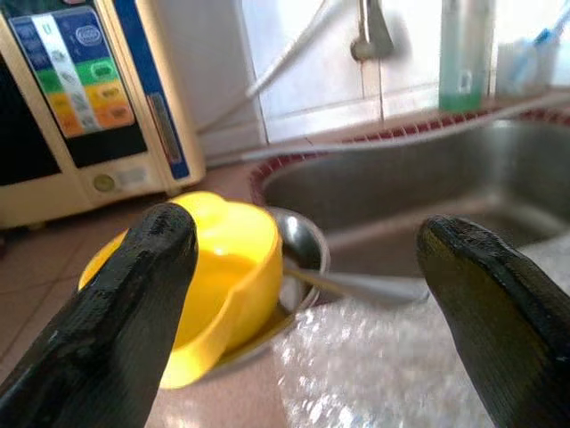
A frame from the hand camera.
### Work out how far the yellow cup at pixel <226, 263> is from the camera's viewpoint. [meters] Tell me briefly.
About 0.25 m from the camera.

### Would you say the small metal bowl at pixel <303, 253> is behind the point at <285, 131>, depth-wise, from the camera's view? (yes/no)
no

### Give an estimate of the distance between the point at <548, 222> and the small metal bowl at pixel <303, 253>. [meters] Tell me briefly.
~0.43 m

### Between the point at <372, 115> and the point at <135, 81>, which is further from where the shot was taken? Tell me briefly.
Farther: the point at <372, 115>

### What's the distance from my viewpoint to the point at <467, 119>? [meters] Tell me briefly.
The camera is 0.53 m from the point at <467, 119>.

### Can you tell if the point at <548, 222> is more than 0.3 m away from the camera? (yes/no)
yes

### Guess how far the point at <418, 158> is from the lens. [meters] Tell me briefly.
Approximately 0.52 m.

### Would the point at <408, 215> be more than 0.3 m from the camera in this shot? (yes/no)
yes

